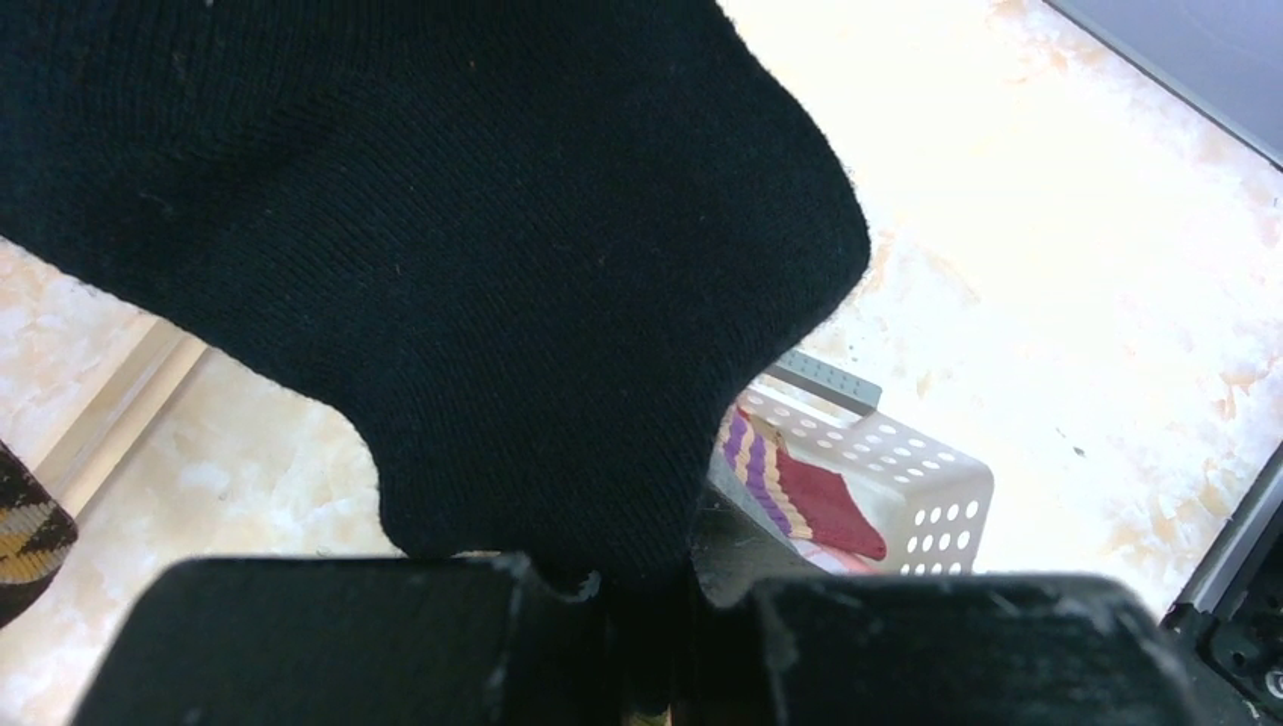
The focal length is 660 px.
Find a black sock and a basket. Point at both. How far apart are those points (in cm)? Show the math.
Black sock: pixel (487, 210), depth ≈ 7.7 cm
Basket: pixel (920, 487), depth ≈ 34.0 cm
Gap in the image plane ≈ 18.0 cm
Depth gap = 34.0 - 7.7 = 26.3 cm
Distance = √(gap in the image plane² + depth gap²) = √(18.0² + 26.3²) = 31.9 cm
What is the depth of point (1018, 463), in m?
0.376
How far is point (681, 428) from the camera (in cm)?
7.9
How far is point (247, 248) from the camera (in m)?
0.075
